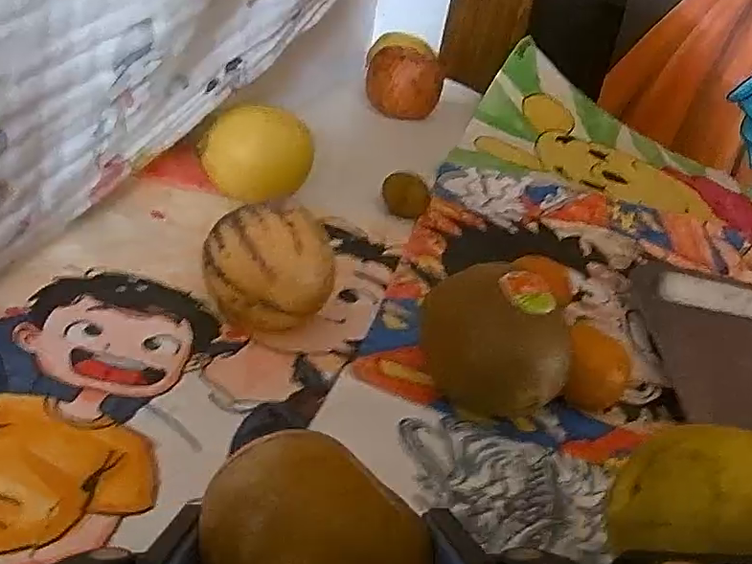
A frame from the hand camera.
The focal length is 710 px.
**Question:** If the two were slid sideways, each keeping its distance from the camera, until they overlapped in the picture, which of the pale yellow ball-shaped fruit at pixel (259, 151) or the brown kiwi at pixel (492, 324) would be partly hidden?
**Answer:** the pale yellow ball-shaped fruit

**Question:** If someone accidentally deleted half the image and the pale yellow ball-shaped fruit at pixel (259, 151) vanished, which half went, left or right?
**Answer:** left

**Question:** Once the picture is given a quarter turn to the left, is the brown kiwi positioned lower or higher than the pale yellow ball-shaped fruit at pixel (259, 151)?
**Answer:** higher

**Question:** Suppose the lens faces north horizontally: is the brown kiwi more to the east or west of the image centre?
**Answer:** east

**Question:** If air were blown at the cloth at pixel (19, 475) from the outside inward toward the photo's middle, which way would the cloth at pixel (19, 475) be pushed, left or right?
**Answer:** right

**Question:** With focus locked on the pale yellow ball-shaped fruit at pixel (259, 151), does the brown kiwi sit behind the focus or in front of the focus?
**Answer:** in front of the focus

